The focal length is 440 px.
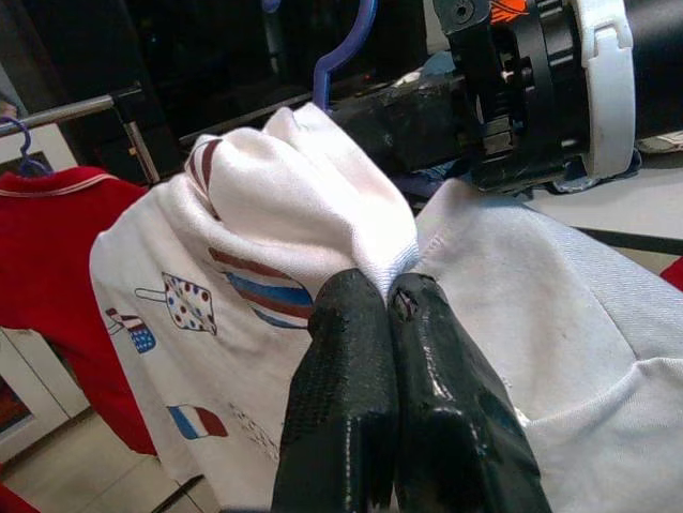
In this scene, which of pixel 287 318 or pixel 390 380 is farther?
pixel 287 318

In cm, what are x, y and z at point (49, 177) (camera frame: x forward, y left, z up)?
(68.8, 46.2, 12.5)

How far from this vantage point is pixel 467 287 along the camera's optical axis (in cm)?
13.1

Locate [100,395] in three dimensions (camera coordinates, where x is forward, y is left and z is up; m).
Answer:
(0.846, 0.471, -0.272)

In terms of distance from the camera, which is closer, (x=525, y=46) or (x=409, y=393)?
(x=409, y=393)

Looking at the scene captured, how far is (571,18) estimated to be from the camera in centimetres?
12.4

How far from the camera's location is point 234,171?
0.445 ft

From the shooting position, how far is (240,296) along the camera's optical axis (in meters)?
0.161

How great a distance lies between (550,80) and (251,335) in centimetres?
13.5

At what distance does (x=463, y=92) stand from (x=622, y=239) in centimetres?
36.8

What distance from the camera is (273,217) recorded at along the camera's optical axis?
0.411 ft

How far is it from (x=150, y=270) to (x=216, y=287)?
64 mm

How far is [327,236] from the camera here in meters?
0.111

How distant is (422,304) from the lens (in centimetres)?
7.6

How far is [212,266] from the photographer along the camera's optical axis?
0.537 feet

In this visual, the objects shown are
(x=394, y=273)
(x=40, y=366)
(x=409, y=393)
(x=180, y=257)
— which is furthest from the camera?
(x=40, y=366)

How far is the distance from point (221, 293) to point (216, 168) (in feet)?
0.178

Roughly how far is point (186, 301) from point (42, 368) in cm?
105.7

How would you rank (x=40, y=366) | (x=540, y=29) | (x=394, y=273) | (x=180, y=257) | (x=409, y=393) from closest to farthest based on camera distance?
(x=409, y=393), (x=394, y=273), (x=540, y=29), (x=180, y=257), (x=40, y=366)

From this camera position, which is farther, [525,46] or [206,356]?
[206,356]

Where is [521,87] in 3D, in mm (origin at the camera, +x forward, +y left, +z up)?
(132, -55, 52)

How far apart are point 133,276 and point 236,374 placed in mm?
82

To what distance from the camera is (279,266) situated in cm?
12.0
